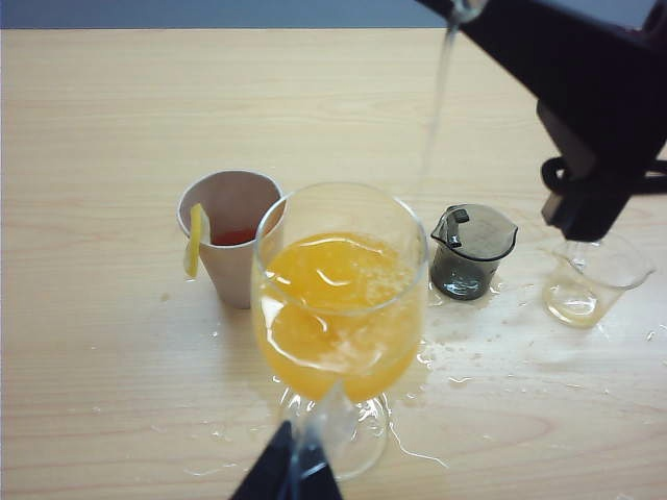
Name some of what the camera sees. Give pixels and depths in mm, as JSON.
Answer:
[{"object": "goblet", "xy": [339, 301], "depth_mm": 197}]

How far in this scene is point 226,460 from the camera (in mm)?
313

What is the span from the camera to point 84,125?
0.53m

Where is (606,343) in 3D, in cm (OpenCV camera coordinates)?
(20.8, 7.3, 37.5)

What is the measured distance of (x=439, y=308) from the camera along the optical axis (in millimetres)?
390

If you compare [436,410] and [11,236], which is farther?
[11,236]

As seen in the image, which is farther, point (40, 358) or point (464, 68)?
point (464, 68)

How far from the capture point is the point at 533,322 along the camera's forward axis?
1.263ft

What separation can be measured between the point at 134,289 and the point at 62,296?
5.7cm

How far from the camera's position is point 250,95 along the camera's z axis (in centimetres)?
57.2

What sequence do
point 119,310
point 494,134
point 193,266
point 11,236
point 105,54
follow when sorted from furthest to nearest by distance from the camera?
1. point 105,54
2. point 494,134
3. point 11,236
4. point 119,310
5. point 193,266

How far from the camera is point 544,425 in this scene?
33.3 cm

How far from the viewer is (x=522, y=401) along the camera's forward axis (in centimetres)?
34.4

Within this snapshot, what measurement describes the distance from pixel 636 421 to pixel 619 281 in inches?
4.97

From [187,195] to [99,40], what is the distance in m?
0.45

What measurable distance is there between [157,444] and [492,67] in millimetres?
580

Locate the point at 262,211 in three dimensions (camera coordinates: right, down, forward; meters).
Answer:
(-0.063, -0.031, 0.373)

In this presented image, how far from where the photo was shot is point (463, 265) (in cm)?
36.1
